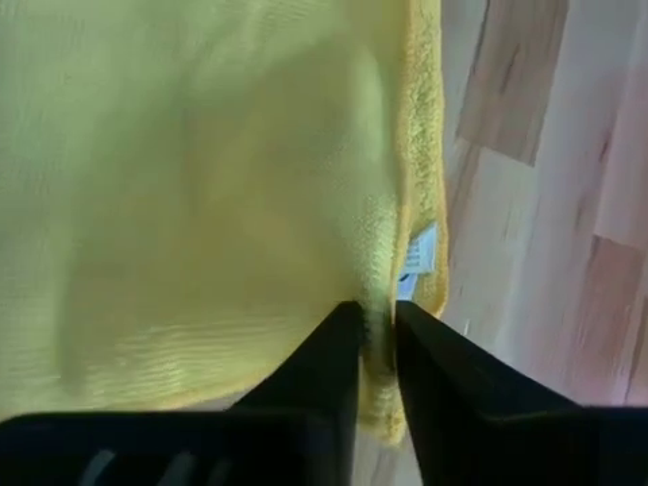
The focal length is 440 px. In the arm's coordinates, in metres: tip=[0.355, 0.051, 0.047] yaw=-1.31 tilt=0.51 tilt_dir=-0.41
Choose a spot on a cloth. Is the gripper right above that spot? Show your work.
Cloth: at (209, 195)
Where the gripper would land: (327, 303)
Error right in the picture ≈ -0.038 m
Error up in the picture ≈ 0.035 m
Picture right, in the arm's axes = (cos(yaw), sin(yaw)) = (cos(-1.31), sin(-1.31)) = (0.258, -0.966)
Picture up, in the arm's axes = (-sin(yaw), cos(yaw)) = (0.966, 0.258)
Move = error right * picture right + error up * picture up = -0.038 * (0.258, -0.966) + 0.035 * (0.966, 0.258) = (0.024, 0.046) m
Goal = tip + move = (0.355, 0.051) + (0.024, 0.046) = (0.379, 0.097) m
Length of the move = sqrt(0.024^2 + 0.046^2) = 0.052 m
Lined up (within 0.02 m)? 0.052 >= 0.02, so no
